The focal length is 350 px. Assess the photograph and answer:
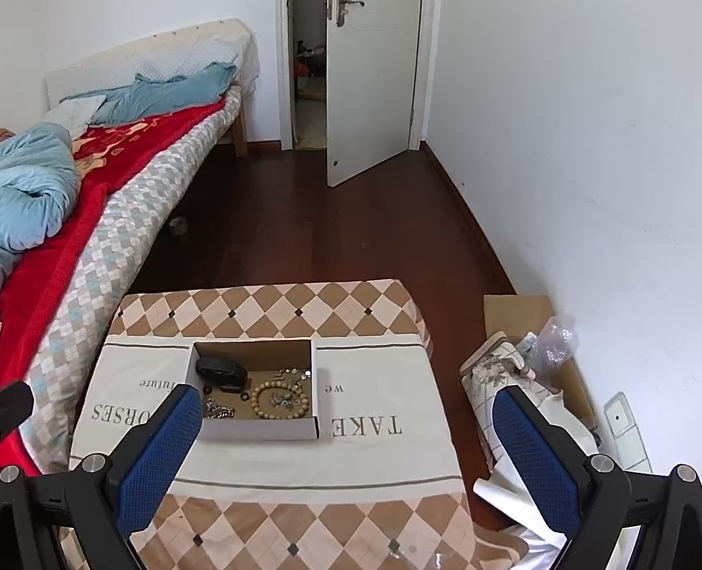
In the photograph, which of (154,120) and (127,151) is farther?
(154,120)

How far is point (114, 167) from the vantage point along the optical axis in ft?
3.280

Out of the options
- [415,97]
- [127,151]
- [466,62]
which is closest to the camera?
[127,151]

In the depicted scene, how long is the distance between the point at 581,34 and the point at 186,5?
207.1 cm

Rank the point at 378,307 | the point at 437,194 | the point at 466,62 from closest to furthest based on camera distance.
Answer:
1. the point at 378,307
2. the point at 466,62
3. the point at 437,194

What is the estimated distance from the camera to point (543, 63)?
830 millimetres

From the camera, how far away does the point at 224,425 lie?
39.5 centimetres

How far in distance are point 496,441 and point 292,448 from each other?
0.510 m

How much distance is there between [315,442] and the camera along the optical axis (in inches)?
17.23

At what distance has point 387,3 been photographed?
1375 millimetres

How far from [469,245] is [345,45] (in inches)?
43.45

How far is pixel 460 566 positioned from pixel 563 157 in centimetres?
101.7

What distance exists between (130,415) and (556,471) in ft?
1.837

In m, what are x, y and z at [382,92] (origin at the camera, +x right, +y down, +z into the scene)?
(0.182, -1.089, 1.768)

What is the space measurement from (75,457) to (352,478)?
1.400 ft

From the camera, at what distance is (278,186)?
6.097 feet

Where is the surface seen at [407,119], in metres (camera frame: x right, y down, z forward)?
(0.376, -1.092, 2.109)

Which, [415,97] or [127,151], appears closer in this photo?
[127,151]

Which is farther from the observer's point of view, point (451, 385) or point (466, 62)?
point (466, 62)

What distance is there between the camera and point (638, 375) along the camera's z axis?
57.0 centimetres

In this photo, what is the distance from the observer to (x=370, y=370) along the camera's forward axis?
1.733 ft

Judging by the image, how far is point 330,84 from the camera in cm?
144.7

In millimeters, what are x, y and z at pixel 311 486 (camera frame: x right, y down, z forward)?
(-50, 257, 392)
